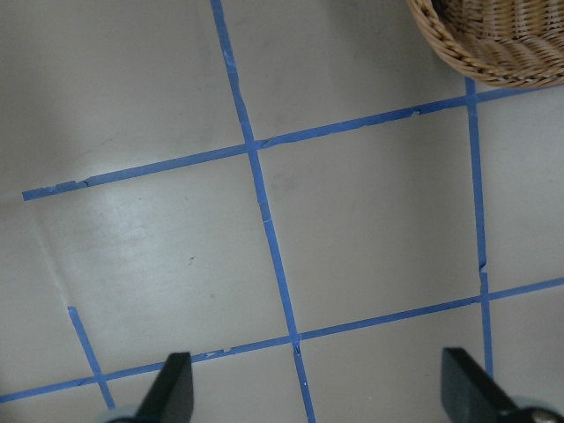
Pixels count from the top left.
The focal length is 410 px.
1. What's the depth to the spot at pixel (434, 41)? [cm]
34.6cm
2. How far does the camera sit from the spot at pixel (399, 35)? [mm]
405mm
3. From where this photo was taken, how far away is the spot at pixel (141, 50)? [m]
0.396m
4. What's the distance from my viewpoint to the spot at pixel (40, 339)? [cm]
48.2cm
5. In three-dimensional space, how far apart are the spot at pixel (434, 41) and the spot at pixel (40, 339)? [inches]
20.9in
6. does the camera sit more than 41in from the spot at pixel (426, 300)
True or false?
false
